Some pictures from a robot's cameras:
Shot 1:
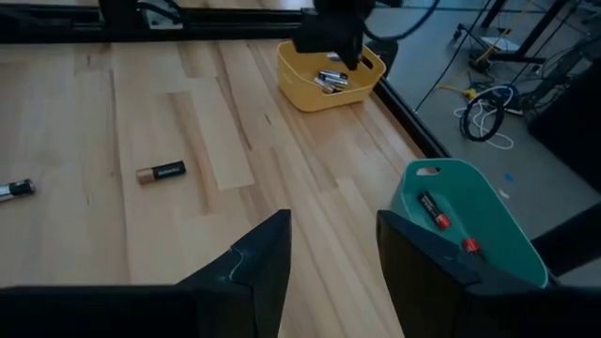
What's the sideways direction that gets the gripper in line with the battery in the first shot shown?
Right.

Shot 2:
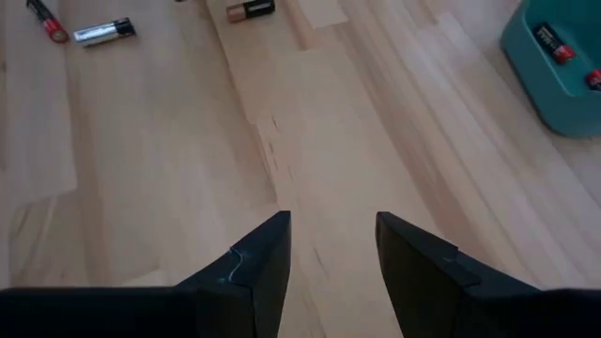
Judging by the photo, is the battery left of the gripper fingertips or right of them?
Left.

